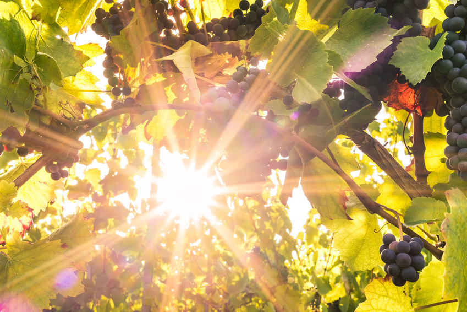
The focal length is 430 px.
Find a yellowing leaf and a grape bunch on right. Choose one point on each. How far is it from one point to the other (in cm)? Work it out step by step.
Yellowing leaf: at (301, 64), depth: about 62.0 cm
Grape bunch on right: at (402, 258), depth: about 61.1 cm
Offset in the image plane: about 30.9 cm
Depth offset = 62.0 - 61.1 = 0.9 cm
Distance = sqrt(offset in the image plane^2 + depth offset^2) = sqrt(30.9^2 + 0.9^2) = 30.9 cm
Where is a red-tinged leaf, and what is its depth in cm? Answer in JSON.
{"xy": [412, 98], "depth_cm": 73.4}
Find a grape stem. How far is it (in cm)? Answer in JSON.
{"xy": [259, 120], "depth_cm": 65.1}
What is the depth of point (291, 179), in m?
0.703
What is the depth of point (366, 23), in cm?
66.4
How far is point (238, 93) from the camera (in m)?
0.662
